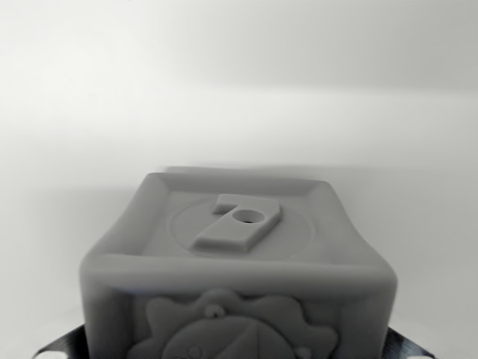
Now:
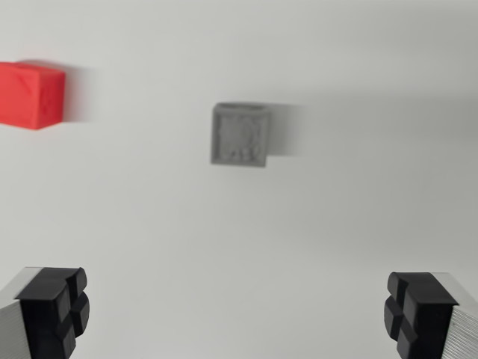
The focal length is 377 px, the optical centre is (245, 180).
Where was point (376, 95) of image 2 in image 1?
out of view
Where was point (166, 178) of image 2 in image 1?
out of view
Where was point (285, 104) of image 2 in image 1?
[390, 167]
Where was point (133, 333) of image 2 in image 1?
out of view
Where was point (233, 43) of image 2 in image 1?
out of view
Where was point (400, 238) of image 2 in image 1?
out of view
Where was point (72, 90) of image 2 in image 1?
out of view
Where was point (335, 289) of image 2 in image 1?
out of view
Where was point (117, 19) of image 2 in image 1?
out of view
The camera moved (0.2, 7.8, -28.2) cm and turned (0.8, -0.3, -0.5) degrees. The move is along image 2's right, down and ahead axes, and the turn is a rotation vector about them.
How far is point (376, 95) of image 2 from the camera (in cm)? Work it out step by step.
In image 1: out of view, so can't triangulate
Depth ≈ 39.6 cm
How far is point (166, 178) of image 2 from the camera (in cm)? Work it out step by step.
In image 1: out of view, so can't triangulate
Depth ≈ 42.0 cm
